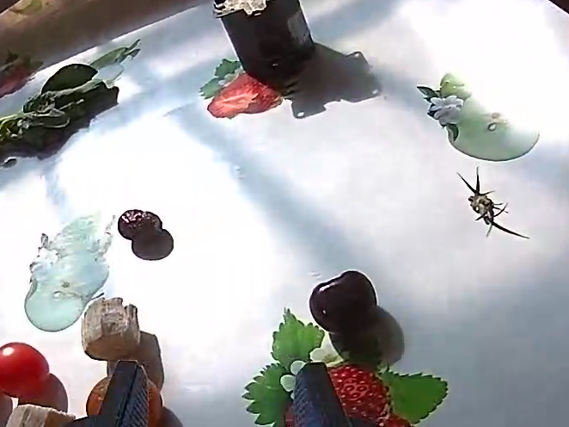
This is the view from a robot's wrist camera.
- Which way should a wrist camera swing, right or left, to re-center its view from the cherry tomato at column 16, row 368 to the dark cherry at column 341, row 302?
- Right.
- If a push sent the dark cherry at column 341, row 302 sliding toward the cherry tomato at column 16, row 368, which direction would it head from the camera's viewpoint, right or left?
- Left.
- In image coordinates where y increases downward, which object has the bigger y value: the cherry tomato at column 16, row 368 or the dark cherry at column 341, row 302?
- The cherry tomato.
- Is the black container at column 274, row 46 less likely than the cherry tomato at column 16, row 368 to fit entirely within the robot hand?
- Yes.
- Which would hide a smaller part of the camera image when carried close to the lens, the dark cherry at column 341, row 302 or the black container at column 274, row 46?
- The dark cherry.
